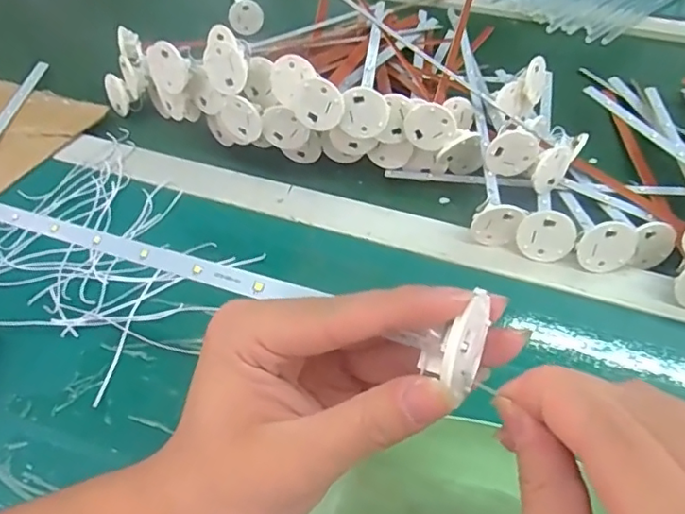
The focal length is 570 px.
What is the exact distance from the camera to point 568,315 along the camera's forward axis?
36.8 centimetres

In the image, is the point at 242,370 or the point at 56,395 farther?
the point at 56,395

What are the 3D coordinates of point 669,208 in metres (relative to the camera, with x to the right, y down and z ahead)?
(0.250, -0.037, 0.426)

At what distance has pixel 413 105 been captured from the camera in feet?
1.393

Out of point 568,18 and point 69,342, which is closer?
point 69,342

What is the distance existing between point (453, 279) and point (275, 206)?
5.98 inches

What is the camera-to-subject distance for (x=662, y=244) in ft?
1.279

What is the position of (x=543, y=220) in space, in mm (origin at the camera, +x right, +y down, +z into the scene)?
(137, -25, 383)

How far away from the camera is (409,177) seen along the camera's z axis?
47.2 cm

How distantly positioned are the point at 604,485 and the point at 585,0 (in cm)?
73.1

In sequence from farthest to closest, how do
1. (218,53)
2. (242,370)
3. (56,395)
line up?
(218,53) → (56,395) → (242,370)

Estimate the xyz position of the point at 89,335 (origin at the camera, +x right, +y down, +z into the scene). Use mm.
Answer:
(-160, 50, 366)

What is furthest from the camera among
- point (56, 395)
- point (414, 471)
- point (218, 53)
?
point (218, 53)

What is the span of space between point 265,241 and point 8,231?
7.65 inches

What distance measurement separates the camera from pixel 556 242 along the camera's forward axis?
389 millimetres

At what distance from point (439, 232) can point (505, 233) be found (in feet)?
0.162

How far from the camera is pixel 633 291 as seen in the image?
377mm

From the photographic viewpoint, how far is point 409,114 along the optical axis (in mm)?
427

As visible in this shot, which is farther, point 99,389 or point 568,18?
point 568,18

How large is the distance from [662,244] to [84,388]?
15.31 inches

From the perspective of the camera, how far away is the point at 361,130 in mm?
423

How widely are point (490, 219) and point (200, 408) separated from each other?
26.0 cm

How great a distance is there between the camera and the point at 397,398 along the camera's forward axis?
0.177m
